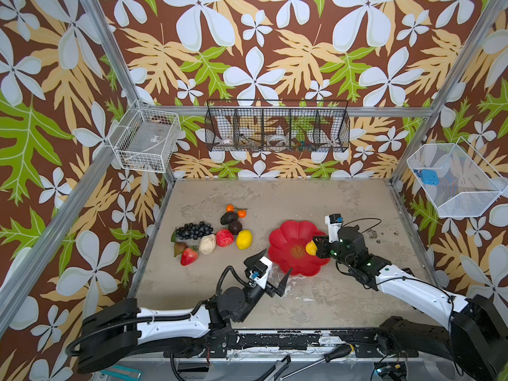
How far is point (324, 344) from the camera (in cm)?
76.6
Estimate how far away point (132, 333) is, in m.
0.438
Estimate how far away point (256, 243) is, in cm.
99.3
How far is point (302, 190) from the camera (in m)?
1.186
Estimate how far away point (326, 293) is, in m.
0.865
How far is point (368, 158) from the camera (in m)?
1.159
